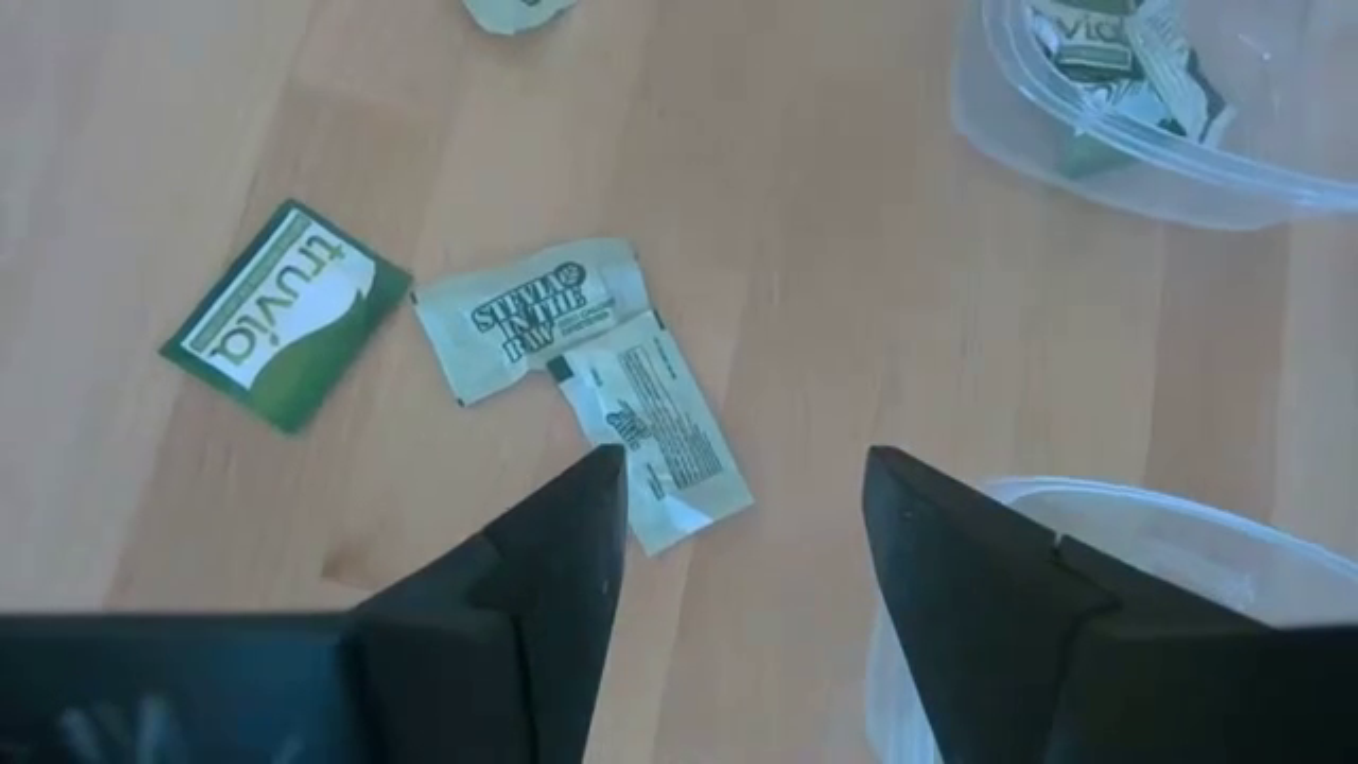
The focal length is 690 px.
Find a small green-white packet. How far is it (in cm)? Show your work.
Location: (270, 338)
Edges: (228, 393), (347, 236)
Span in pixels = √((347 - 228)² + (393 - 236)²) = 197 px
Real span ≈ 5.1 cm
Distance from the camera = focal length × real span / span in pixels = 690 × 5.1 / 197 = 17.9 cm
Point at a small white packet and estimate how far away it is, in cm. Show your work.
Location: (624, 378)
Edges: (601, 335), (702, 527)
Span in pixels = √((702 - 601)² + (527 - 335)²) = 217 px
Real span ≈ 6.0 cm
Distance from the camera = focal length × real span / span in pixels = 690 × 6.0 / 217 = 19.1 cm
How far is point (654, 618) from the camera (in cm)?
18.8
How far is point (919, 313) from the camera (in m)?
0.215
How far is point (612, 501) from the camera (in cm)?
9.0
